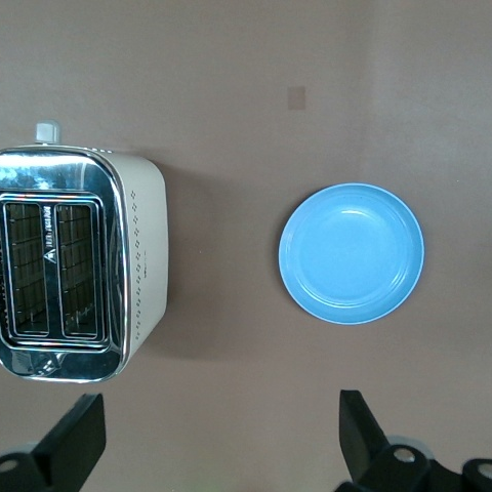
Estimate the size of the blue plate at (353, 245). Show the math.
Real size ≈ 19.9 cm
Edge pixels: (279, 254), (423, 254)
Apparent size = 423 - 279 = 144 px
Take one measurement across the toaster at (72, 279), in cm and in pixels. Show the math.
Real size ≈ 24.5 cm
Edge pixels: (72, 147), (72, 381)
Apparent size = 381 - 147 = 234 px
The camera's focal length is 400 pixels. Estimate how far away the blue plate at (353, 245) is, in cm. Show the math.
Distance from the camera = focal length · real size / apparent size = 400 · 19.9 / 144 = 55.3 cm
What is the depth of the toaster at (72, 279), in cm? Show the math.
Distance from the camera = focal length · real size / apparent size = 400 · 24.5 / 234 = 41.9 cm
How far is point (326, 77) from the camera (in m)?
0.526
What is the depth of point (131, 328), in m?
0.424
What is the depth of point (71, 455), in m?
0.122
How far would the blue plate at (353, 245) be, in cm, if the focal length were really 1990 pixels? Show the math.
Distance from the camera = focal length · real size / apparent size = 1990 · 19.9 / 144 = 275.0 cm
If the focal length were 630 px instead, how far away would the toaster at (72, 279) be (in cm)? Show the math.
Distance from the camera = focal length · real size / apparent size = 630 · 24.5 / 234 = 66.0 cm
